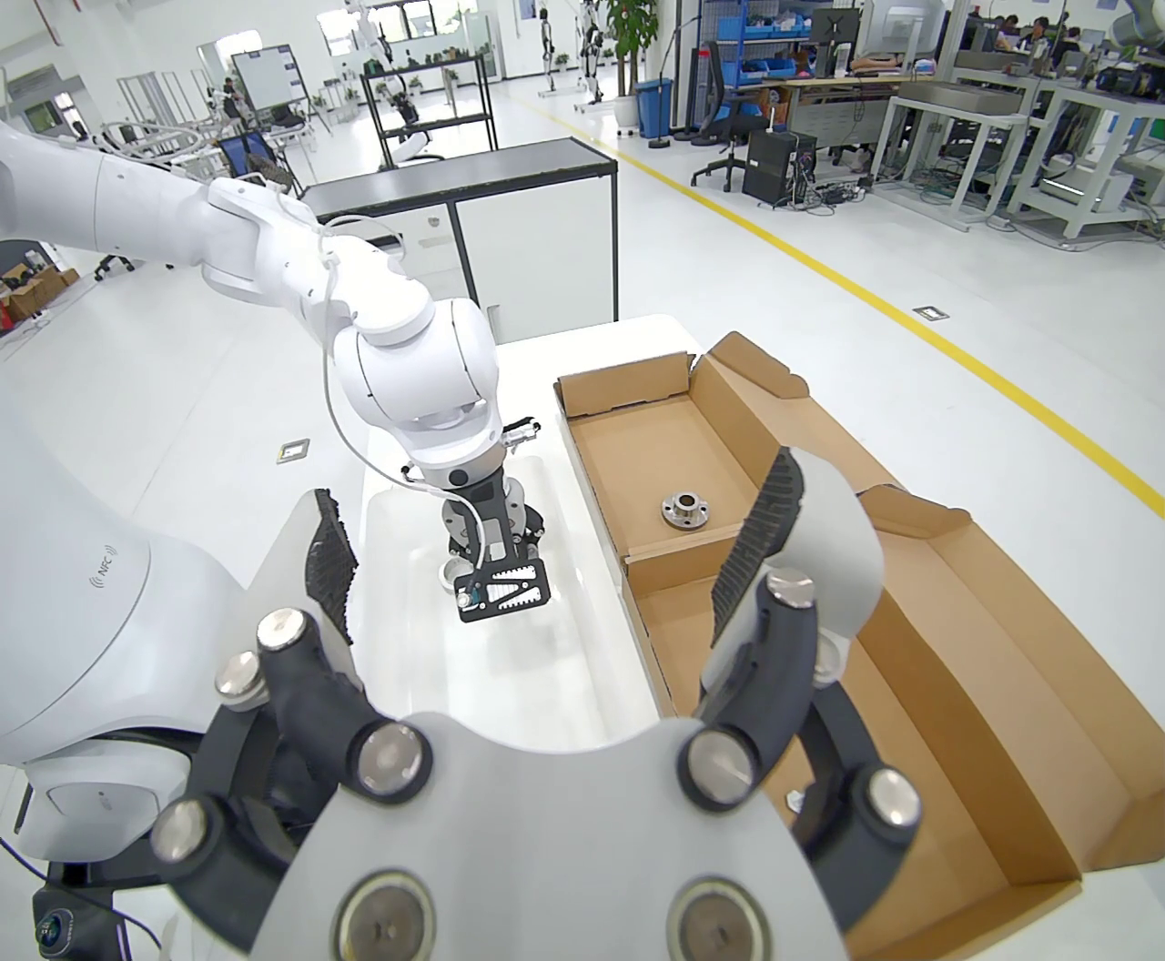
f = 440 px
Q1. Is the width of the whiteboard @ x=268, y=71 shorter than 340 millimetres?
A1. no

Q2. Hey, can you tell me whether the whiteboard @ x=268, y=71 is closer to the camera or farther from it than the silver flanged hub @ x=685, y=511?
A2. farther

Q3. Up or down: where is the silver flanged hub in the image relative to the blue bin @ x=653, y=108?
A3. down

